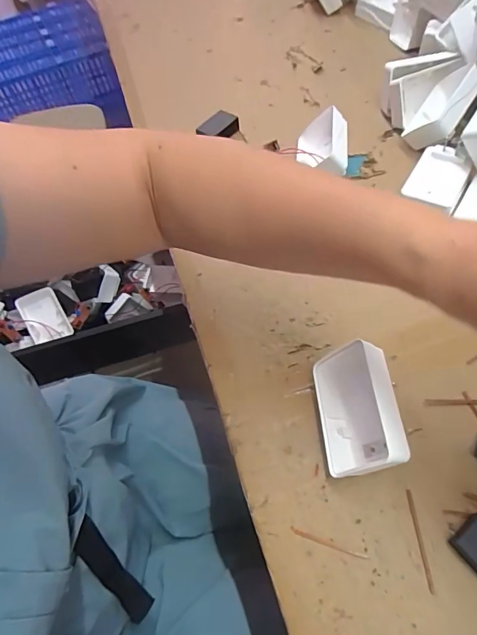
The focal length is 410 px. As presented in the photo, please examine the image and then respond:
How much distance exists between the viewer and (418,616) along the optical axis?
0.244 metres

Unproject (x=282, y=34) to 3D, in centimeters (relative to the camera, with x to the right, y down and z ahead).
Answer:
(6.9, -44.0, 64.8)

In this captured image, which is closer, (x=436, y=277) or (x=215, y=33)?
(x=436, y=277)

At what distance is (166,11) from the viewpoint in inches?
27.36

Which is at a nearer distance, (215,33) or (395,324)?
(395,324)

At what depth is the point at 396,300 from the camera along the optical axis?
1.179 feet

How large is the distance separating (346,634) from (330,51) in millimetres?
704

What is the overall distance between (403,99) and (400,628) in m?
0.532

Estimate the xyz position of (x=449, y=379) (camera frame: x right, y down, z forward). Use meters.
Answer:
(0.172, 0.051, 0.322)

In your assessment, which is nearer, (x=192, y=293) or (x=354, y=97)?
(x=192, y=293)

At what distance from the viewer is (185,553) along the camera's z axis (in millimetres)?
475

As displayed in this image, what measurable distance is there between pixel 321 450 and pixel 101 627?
24.7 cm

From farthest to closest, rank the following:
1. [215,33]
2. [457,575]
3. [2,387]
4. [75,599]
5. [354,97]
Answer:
[215,33] > [354,97] > [75,599] > [457,575] > [2,387]

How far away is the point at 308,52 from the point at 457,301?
23.07 inches

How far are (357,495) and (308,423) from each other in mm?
62

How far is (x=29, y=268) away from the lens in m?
0.256

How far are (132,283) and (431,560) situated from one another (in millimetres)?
580

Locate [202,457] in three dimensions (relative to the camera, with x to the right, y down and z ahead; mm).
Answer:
(-42, 166, 478)

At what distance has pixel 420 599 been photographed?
0.249 metres

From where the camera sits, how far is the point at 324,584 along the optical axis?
25.8cm

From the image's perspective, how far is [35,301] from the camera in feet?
2.171

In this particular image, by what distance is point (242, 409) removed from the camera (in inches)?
12.89

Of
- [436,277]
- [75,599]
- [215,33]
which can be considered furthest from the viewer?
[215,33]
